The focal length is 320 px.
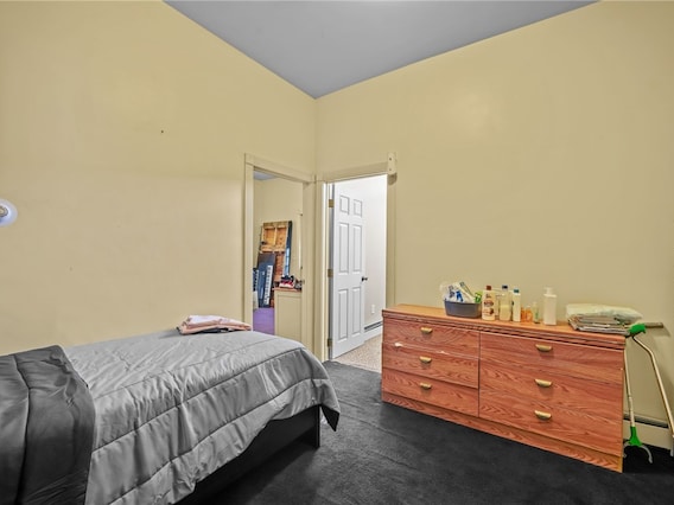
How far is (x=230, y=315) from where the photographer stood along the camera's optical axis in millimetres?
2810

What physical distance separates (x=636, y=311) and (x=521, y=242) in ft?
2.63

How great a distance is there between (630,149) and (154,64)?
3307 millimetres

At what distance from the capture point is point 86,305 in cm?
197

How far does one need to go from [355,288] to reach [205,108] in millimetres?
2622

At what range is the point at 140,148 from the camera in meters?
2.21

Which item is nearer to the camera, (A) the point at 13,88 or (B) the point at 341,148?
(A) the point at 13,88

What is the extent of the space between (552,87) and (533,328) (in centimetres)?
178

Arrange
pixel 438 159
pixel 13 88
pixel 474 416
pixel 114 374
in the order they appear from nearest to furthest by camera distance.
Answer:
pixel 114 374 → pixel 13 88 → pixel 474 416 → pixel 438 159

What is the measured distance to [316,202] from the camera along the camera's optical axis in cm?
364

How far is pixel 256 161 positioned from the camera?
300 centimetres

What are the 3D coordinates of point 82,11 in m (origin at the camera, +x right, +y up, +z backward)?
(-1.53, 1.45, -1.95)

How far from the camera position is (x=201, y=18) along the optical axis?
8.09 ft

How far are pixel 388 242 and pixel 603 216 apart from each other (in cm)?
163

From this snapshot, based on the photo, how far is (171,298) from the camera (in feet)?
7.85

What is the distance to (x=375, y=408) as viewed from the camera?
2.57 metres

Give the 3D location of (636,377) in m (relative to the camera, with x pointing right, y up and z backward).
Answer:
(1.98, -0.83, -2.10)

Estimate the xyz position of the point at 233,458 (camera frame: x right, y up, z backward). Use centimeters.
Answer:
(-47, -93, -147)

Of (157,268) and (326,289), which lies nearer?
(157,268)

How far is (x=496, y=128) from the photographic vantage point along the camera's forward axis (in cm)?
259

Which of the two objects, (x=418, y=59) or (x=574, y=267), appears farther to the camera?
(x=418, y=59)

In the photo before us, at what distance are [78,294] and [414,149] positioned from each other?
9.11ft

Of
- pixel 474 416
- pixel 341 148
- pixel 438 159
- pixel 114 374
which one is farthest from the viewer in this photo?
pixel 341 148
